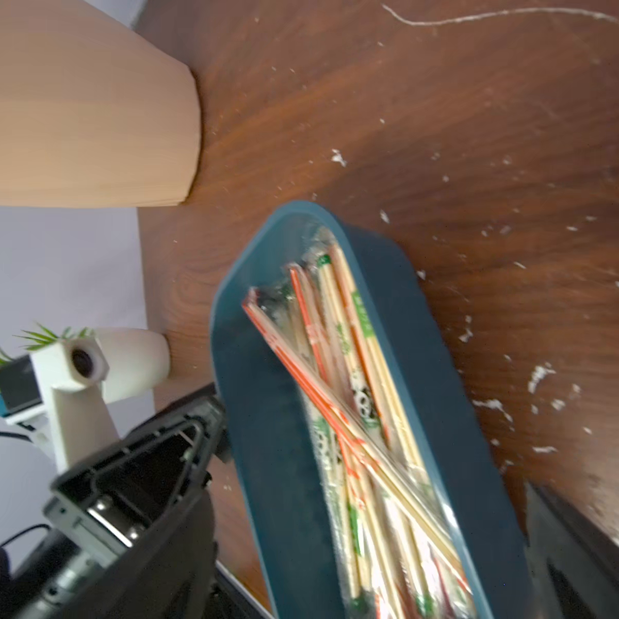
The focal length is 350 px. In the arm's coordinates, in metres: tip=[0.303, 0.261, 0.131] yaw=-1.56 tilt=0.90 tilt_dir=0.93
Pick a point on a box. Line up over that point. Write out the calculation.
Box: at (270, 428)
Where the gripper would land: (522, 429)
Offset right in the image ≈ -0.154 m
Offset up in the image ≈ -0.021 m
Image right, in the arm's axes = (cos(yaw), sin(yaw)) = (cos(-1.56), sin(-1.56)) = (0.011, -1.000)
Image up, in the arm's axes = (-sin(yaw), cos(yaw)) = (1.000, 0.011)
Move = offset right * image right + offset up * image up = -0.154 * (0.011, -1.000) + (-0.021) * (1.000, 0.011) = (-0.023, 0.154) m
New position = tip + move = (0.303, 0.261) + (-0.023, 0.154) = (0.280, 0.415) m
Distance to move = sqrt((-0.023)^2 + 0.154^2) = 0.156 m
Lined up to begin with (within 0.02 m)? 0.156 >= 0.02, so no
